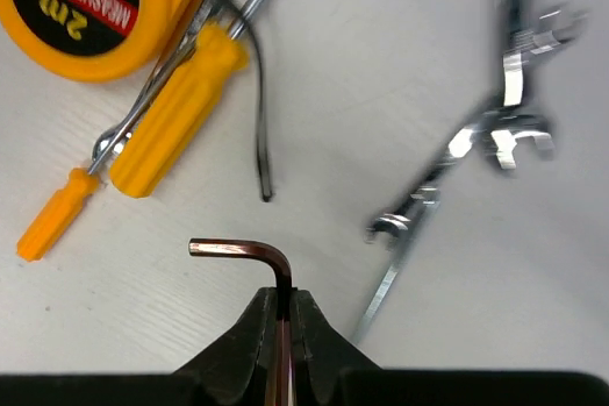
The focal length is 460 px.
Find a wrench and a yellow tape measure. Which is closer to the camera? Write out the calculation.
Wrench: pixel (508, 118), depth ≈ 16.8 cm
Yellow tape measure: pixel (92, 16), depth ≈ 13.9 cm
Compare the depths: 13.9 < 16.8
Closer: yellow tape measure
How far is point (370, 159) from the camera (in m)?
0.180
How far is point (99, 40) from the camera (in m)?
0.142
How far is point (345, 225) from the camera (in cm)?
19.3
